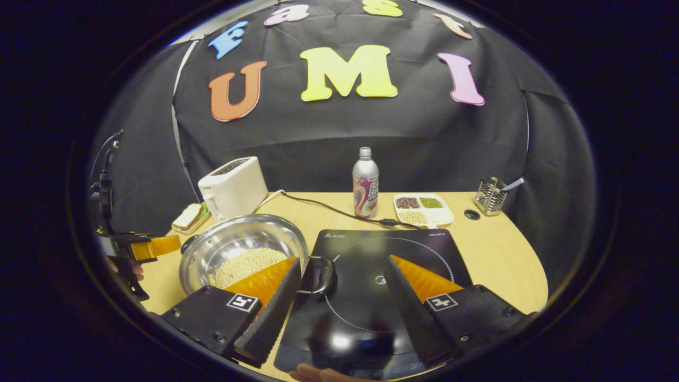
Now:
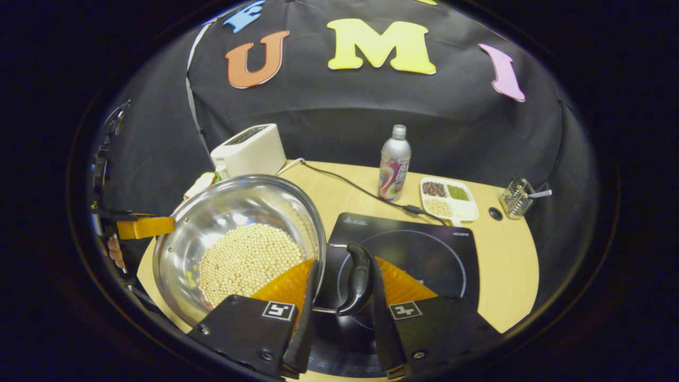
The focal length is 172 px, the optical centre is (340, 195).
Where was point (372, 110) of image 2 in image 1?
[342, 139]
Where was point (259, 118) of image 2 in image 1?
[240, 152]
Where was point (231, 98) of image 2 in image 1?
[213, 131]
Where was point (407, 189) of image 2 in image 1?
[381, 206]
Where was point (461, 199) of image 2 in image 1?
[435, 207]
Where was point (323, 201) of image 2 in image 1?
[305, 225]
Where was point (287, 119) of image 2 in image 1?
[267, 153]
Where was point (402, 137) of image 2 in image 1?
[368, 157]
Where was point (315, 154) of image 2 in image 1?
[294, 185]
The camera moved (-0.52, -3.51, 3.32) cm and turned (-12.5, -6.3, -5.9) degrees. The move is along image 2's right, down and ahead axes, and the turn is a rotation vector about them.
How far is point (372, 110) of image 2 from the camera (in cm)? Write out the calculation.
In image 1: (342, 139)
Lens distortion: too large to triangulate
Estimated depth ≈ 50.9 cm
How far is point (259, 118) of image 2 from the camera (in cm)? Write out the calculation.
In image 1: (240, 152)
Lens distortion: too large to triangulate
Estimated depth ≈ 58.3 cm
